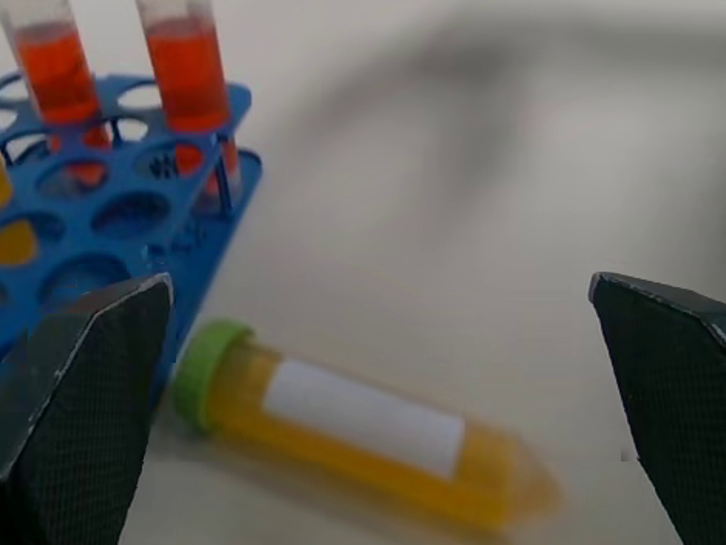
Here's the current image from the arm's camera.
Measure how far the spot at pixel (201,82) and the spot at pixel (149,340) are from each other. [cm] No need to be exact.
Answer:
17 centimetres
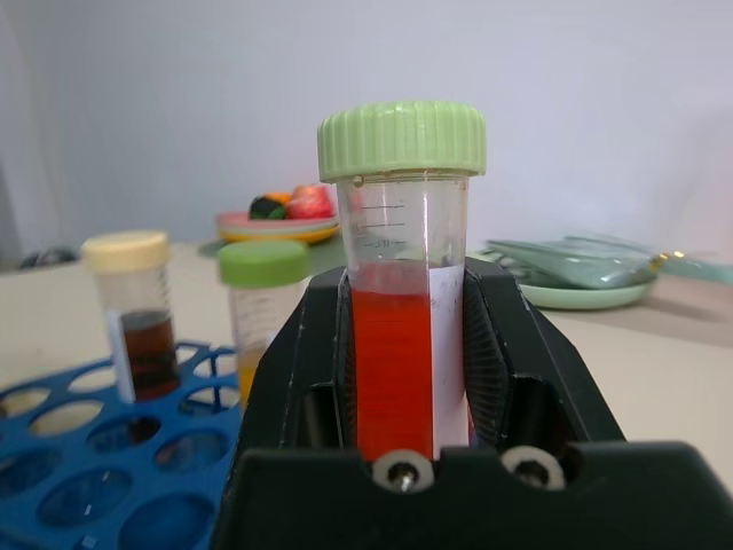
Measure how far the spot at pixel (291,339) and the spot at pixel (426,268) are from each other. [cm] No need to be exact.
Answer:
3 centimetres
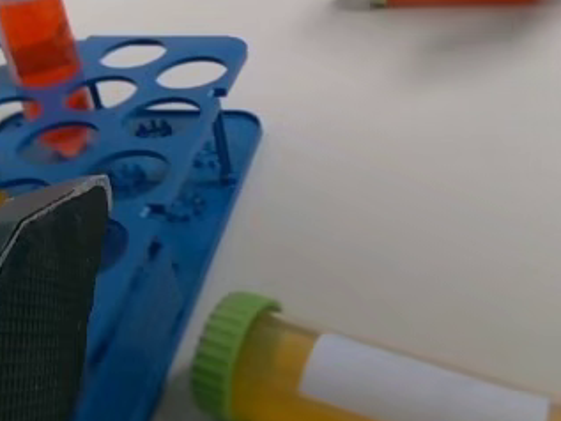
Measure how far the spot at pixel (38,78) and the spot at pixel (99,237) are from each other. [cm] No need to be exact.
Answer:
19 centimetres
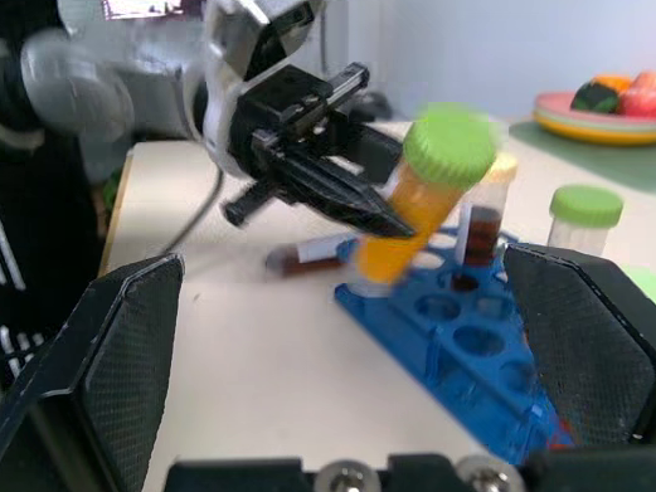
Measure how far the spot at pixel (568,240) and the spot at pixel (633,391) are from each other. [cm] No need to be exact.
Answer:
22 centimetres
